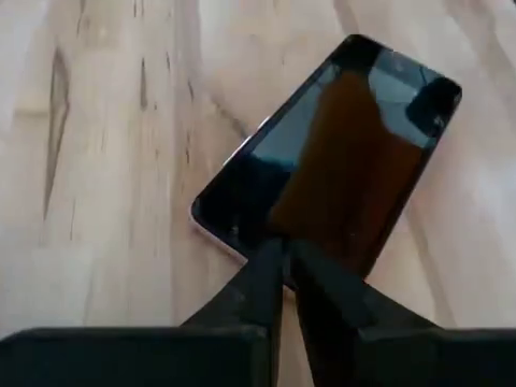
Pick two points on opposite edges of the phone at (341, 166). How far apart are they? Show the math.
Real span: about 6.9 cm
Opposite edges: (261, 124), (406, 200)
Span in pixels = sqrt((406 - 261)^2 + (200 - 124)^2) = 164 px
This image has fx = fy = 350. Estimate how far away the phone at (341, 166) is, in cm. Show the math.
Distance = focal length * real span / span in pixels = 350 * 6.9 / 164 = 14.7 cm
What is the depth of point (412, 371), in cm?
4.1
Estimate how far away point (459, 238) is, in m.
0.14
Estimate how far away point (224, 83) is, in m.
0.17
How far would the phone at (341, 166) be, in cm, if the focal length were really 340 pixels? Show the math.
Distance = focal length * real span / span in pixels = 340 * 6.9 / 164 = 14.3 cm
